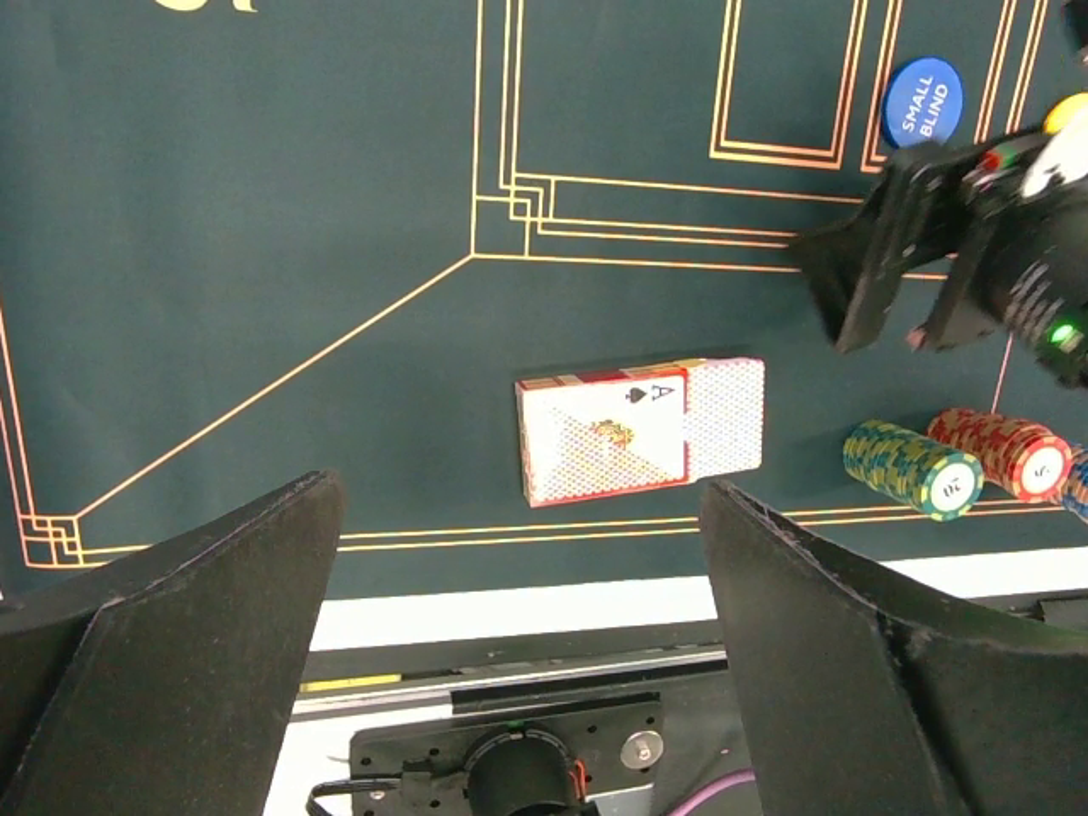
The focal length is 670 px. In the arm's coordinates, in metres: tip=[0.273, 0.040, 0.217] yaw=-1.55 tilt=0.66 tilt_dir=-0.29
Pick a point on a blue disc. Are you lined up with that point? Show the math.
Blue disc: pixel (923, 97)
Where the gripper would land, going straight down: (443, 345)
Error right in the picture: about 0.265 m
Error up in the picture: about 0.130 m
Picture right, in the arm's axes = (cos(yaw), sin(yaw)) = (cos(-1.55), sin(-1.55)) = (0.021, -1.000)
Picture up, in the arm's axes = (-sin(yaw), cos(yaw)) = (1.000, 0.021)
Move = error right * picture right + error up * picture up = 0.265 * (0.021, -1.000) + 0.130 * (1.000, 0.021) = (0.136, -0.262) m
New position = tip + move = (0.273, 0.040) + (0.136, -0.262) = (0.409, -0.222) m
Length of the move = sqrt(0.136^2 + (-0.262)^2) = 0.295 m
Lined up (within 0.02 m)? 0.295 >= 0.02, so no
